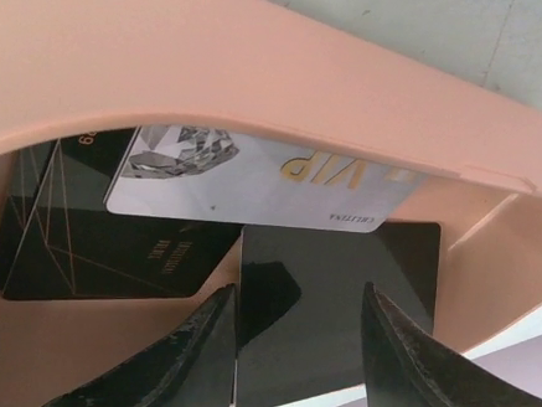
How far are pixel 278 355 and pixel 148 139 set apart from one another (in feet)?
0.28

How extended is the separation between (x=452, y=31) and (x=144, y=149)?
75 mm

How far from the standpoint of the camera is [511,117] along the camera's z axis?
0.422 ft

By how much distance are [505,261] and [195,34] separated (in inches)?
6.18

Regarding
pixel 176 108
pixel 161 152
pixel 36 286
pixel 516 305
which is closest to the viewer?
pixel 176 108

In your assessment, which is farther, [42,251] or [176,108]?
[42,251]

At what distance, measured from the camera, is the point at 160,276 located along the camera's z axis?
15.1cm

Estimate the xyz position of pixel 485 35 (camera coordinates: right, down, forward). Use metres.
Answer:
(0.052, -0.041, 0.129)

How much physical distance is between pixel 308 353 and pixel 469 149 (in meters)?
0.09

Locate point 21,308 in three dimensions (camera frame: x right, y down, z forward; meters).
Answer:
(-0.063, 0.027, 0.138)

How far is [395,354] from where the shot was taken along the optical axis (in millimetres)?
91

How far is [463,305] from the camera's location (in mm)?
199

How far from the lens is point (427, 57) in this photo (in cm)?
12.9

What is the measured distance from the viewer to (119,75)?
62 mm

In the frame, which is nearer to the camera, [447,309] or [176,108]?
[176,108]

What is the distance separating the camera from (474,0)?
119 millimetres

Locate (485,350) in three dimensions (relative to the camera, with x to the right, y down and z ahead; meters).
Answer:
(0.172, 0.118, 0.412)

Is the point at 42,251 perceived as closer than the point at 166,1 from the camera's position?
No

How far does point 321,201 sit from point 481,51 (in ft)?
0.18

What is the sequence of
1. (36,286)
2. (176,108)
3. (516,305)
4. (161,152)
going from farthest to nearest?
1. (516,305)
2. (36,286)
3. (161,152)
4. (176,108)

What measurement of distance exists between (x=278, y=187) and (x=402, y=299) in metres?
0.08

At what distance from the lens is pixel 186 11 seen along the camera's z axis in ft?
0.26

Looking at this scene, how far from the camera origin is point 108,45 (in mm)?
66
